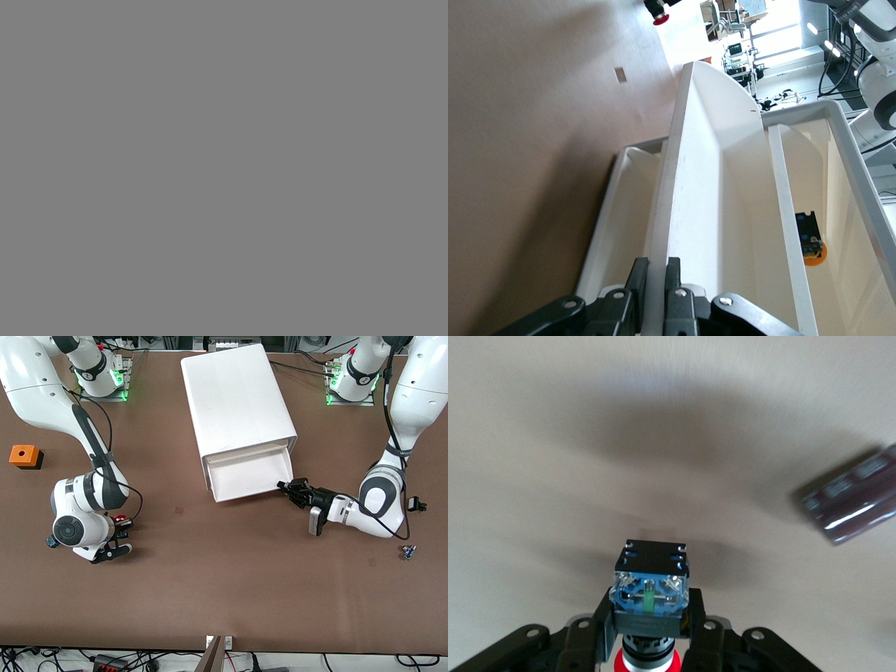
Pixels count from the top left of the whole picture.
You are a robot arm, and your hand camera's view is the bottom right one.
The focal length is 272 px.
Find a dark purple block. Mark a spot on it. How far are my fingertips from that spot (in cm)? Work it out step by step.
Where the fingertips would meet: at (655, 603), depth ~ 16.4 cm
Dark purple block: at (854, 504), depth ~ 12.8 cm
Forward = object depth - fingertip depth = 12.8 - 16.4 = -3.6 cm
Right of the fingertips ~ 9.7 cm
Down from the fingertips ~ -6.0 cm
Distance = sqrt(forward**2 + right**2 + down**2) = sqrt((-3.6)**2 + 9.7**2 + (-6.0)**2) = 12.0 cm
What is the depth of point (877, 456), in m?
0.129
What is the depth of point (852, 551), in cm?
16.2
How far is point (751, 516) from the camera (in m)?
0.158
